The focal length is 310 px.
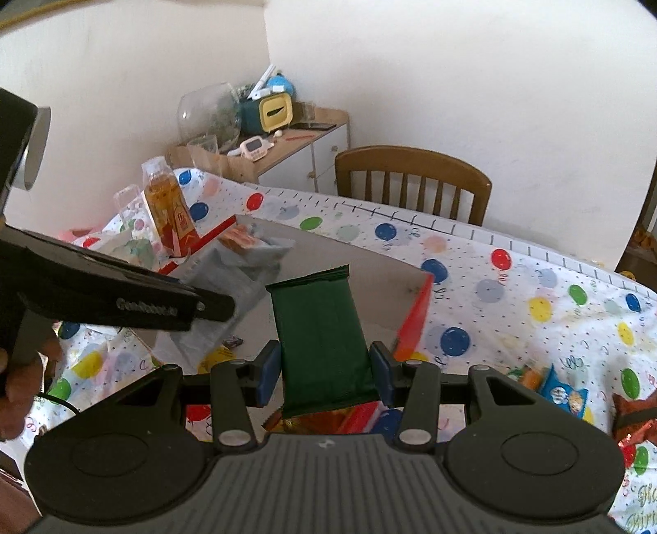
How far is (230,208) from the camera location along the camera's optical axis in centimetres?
62.1

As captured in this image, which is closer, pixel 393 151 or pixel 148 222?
pixel 148 222

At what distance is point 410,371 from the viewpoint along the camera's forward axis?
0.093 meters

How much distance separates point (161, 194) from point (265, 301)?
9.91 inches

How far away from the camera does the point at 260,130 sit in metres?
0.928

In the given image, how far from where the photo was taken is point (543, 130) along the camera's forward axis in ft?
2.514

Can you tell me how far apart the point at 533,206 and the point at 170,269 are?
46.55 inches

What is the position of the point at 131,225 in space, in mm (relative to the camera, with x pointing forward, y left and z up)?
(473, 351, 89)

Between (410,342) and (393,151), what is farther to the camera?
(393,151)

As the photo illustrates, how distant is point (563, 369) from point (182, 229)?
2.032 feet

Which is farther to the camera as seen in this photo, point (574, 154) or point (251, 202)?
point (574, 154)

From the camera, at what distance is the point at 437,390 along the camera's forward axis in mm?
75

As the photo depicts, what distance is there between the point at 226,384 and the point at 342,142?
1.158 m

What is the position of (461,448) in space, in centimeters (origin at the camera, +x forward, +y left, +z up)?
(4.9, -2.7, -3.5)

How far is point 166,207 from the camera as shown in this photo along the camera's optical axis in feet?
1.498

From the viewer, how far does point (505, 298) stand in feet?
1.262

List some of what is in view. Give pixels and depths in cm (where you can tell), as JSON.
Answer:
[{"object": "amber drink bottle", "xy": [166, 206], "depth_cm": 45.6}, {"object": "grey-white packet", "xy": [230, 279]}, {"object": "open cardboard box", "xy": [385, 284], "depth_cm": 32.6}, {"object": "dark green snack packet", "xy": [322, 341], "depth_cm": 13.4}, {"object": "balloon-print bench", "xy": [513, 296], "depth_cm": 38.6}]

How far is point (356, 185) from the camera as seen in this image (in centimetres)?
89.6
